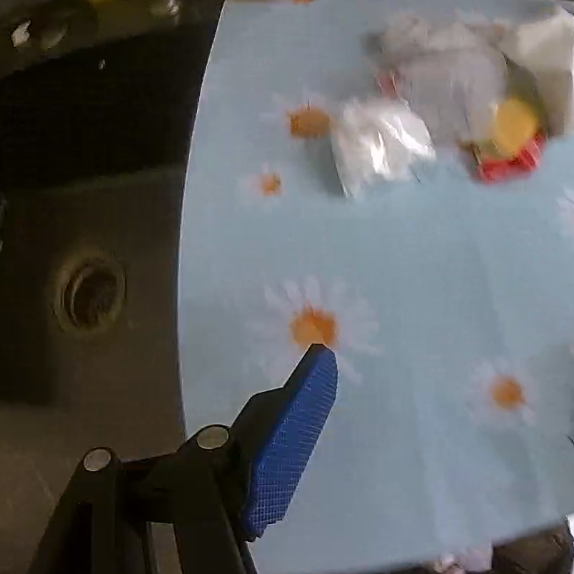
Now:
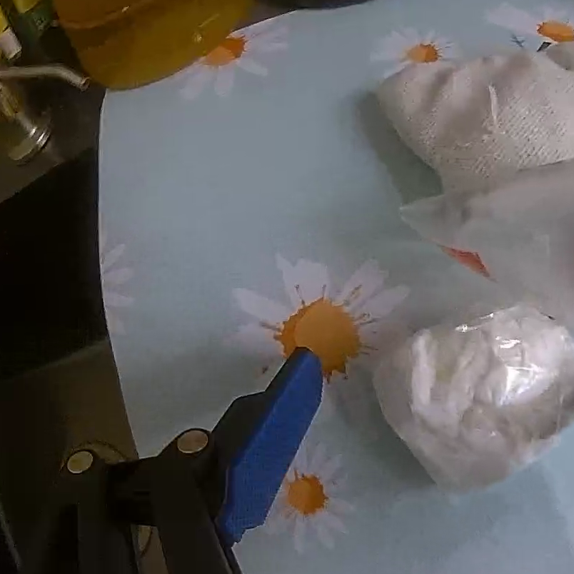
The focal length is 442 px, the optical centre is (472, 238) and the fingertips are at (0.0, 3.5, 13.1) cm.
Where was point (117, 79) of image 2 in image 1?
out of view
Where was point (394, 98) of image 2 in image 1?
[386, 33]
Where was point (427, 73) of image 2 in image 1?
[405, 26]
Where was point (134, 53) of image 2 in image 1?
out of view
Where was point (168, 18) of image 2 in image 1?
out of view
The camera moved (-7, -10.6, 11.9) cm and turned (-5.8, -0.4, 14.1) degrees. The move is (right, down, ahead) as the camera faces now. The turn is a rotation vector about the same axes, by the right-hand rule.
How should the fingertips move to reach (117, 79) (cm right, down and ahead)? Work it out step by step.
Same point in image 1: out of view, so can't triangulate
Depth by eye: about 15.9 cm
Right of the camera: about -18.0 cm
Down from the camera: about -8.1 cm
From the fingertips = (right, down, depth) - fingertips = (-18.0, -8.1, 15.9) - (0.0, 3.5, 13.1) = (-18.0, -11.6, 2.8) cm
Between the fingers? no
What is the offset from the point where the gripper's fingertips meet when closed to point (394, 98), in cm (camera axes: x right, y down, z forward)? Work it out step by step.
Same point in image 1: (386, 33)
Lens distortion: too large to triangulate
Depth by eye: about 15.5 cm
Right of the camera: about -2.9 cm
Down from the camera: about -5.2 cm
From the fingertips = (right, down, depth) - fingertips = (-2.9, -5.2, 15.5) - (0.0, 3.5, 13.1) = (-2.9, -8.7, 2.4) cm
Between the fingers? no
